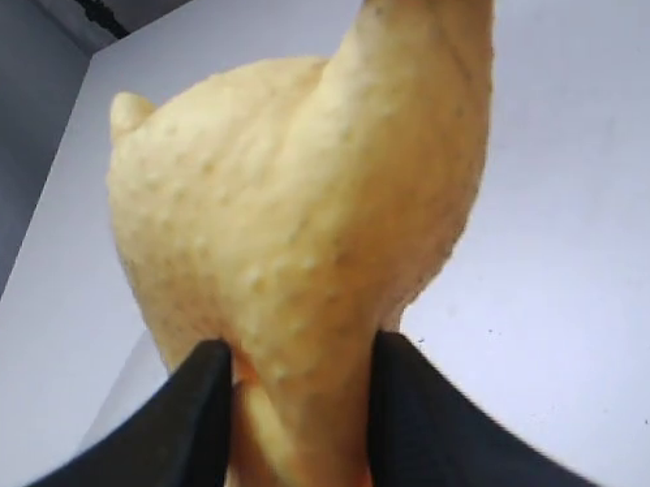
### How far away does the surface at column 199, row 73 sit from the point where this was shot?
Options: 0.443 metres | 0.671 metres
0.671 metres

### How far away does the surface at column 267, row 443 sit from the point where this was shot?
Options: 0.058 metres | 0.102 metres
0.102 metres

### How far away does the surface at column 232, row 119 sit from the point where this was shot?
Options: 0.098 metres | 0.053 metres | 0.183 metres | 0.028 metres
0.098 metres

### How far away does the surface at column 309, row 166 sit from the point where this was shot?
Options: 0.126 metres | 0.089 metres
0.089 metres

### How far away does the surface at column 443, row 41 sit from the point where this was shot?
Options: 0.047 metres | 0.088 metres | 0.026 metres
0.088 metres

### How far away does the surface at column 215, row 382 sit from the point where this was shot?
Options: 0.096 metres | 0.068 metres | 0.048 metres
0.096 metres

